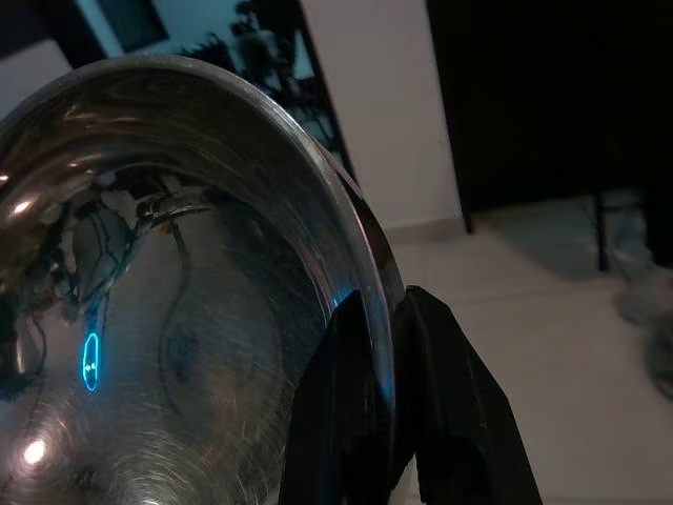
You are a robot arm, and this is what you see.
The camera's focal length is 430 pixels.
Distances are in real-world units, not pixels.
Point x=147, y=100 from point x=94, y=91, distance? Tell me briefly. About 1.5cm apart.
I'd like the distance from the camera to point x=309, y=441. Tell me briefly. Point x=309, y=441 sits about 6.4cm away.
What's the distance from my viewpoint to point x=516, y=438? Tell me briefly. The depth is 6.5cm.
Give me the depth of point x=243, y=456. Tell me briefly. It's about 11.8cm away.
